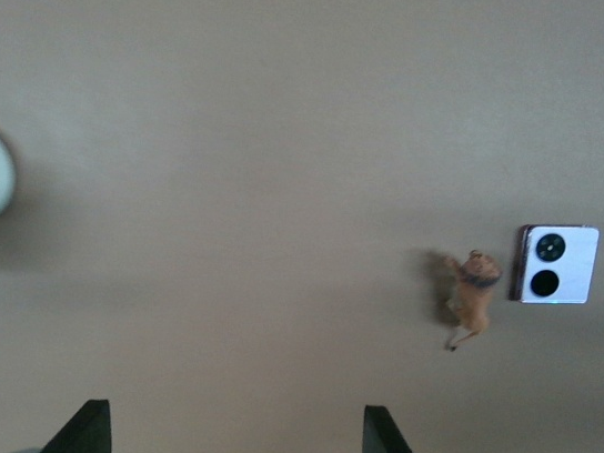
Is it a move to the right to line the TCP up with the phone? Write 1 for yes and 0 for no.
1
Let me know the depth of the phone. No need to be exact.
46cm
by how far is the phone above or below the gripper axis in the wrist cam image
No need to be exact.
5cm up
